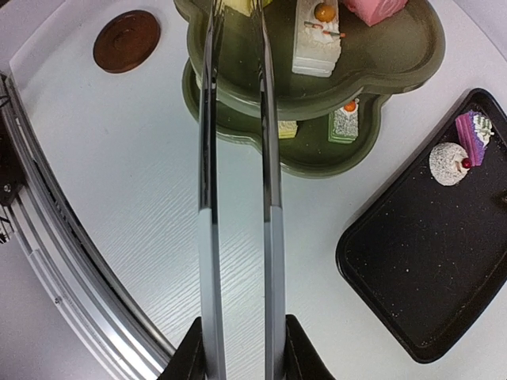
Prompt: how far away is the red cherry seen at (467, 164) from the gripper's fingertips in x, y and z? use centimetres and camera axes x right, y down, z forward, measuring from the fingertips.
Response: (26.5, -8.4, 16.0)

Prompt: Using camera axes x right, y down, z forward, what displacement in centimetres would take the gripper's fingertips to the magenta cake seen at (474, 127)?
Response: (29.2, -13.4, 16.6)

